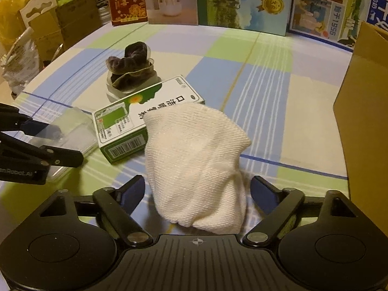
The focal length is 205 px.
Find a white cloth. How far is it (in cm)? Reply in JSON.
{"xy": [198, 167], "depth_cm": 11.1}
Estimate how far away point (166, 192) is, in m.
0.111
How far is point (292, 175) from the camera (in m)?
0.174
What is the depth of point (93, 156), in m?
0.199
